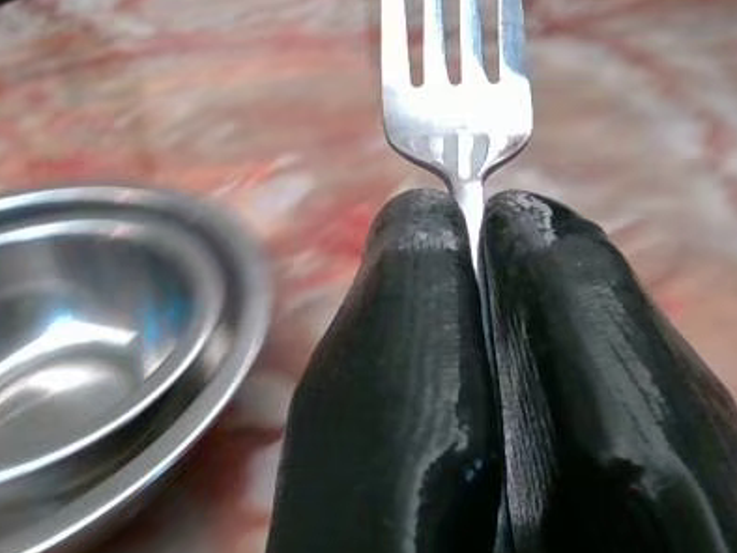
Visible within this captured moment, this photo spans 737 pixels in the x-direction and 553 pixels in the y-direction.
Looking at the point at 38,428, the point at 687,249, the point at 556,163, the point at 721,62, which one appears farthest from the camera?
the point at 721,62

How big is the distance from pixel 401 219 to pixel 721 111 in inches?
14.71

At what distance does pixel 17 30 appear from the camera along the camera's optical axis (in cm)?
65.3

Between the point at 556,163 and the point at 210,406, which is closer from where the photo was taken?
the point at 210,406

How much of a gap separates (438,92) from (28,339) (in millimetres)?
184

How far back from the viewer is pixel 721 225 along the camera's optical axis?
312 millimetres

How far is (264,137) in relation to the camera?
1.355ft

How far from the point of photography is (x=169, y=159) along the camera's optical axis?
0.401 metres

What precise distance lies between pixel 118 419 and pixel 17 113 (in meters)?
0.367

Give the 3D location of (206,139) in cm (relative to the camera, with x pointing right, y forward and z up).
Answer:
(-9.0, 42.0, 7.7)

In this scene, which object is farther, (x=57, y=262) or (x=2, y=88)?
(x=2, y=88)

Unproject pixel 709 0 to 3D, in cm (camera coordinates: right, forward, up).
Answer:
(25.5, 56.0, 20.7)

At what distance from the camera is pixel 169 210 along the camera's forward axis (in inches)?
10.10

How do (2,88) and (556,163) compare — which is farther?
(2,88)

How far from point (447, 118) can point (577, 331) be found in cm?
6.1

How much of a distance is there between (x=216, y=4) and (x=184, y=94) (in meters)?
0.226

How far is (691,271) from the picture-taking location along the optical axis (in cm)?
28.9

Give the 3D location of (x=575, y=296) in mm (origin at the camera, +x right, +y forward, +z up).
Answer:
(19, 69, -2)

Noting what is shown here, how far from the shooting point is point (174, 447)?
0.569ft

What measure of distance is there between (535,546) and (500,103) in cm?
7.2

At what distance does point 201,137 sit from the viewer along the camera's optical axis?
1.380 ft

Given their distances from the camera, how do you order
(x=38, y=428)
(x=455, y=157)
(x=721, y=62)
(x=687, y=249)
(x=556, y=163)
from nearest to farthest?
(x=455, y=157)
(x=38, y=428)
(x=687, y=249)
(x=556, y=163)
(x=721, y=62)

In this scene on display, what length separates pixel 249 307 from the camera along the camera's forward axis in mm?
213
